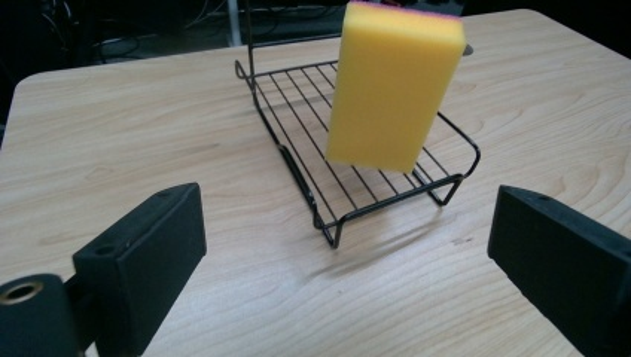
1. distance from camera to the point at x=471, y=226 (centimeters)?
27.0 cm
2. Where in the image do you see a yellow sponge, and how far from the camera (in centimeters)?
x=393, y=82, 19.8 cm
